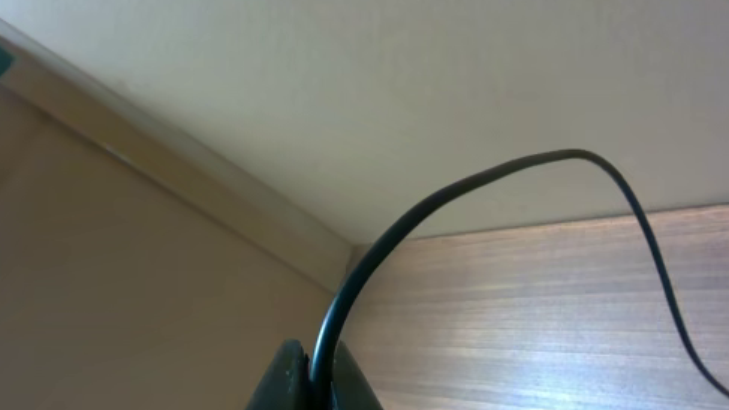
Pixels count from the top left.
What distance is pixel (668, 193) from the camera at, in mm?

approximately 580 millimeters

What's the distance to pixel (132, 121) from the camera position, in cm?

approximately 78.2 centimeters

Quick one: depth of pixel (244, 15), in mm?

approximately 519 millimeters

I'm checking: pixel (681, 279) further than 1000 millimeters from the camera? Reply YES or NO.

NO

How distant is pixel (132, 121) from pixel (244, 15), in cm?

approximately 37.7 centimeters

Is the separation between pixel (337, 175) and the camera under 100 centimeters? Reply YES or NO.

YES

